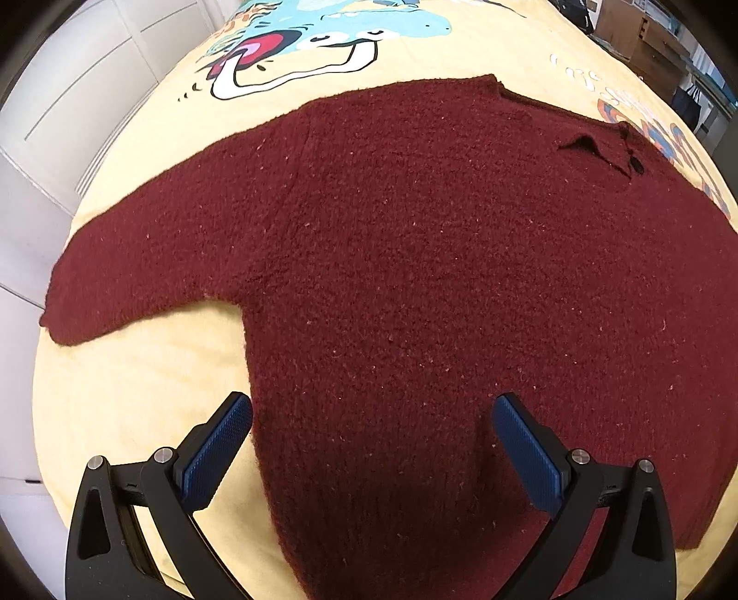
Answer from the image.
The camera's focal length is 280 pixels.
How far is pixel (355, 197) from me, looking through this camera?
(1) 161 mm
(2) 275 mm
(1) 161 mm
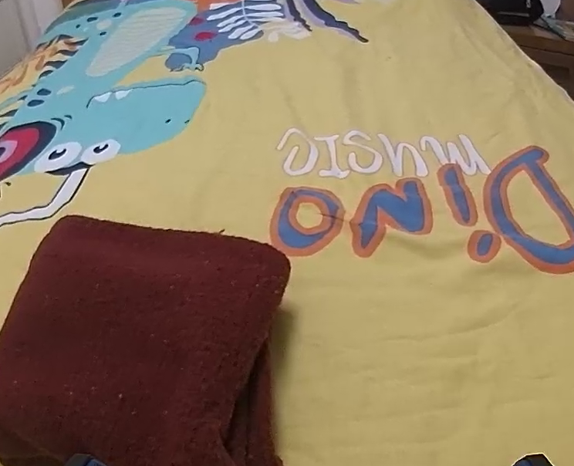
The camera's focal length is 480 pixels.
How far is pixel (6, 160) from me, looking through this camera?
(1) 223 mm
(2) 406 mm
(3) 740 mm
(3) 740 mm
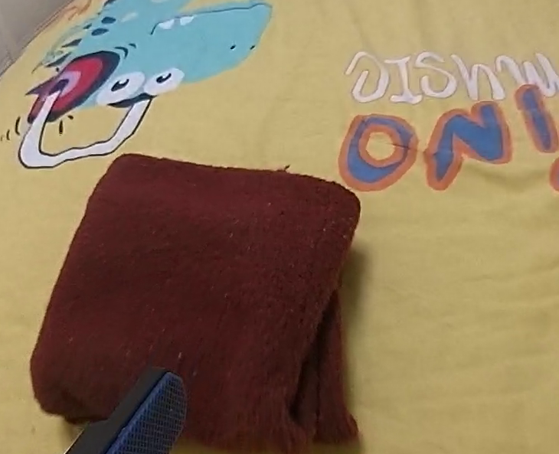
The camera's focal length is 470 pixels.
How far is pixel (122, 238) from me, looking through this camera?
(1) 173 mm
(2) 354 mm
(2) 354 mm
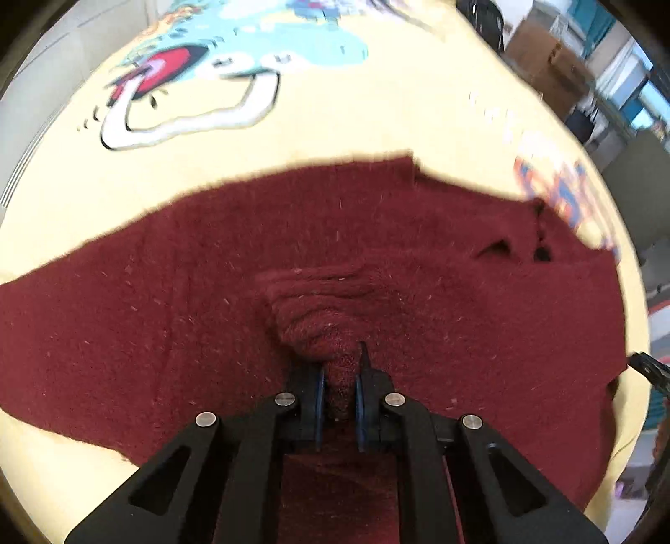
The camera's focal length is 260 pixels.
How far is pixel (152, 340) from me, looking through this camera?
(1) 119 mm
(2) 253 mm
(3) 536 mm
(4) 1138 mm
(1) 119 mm
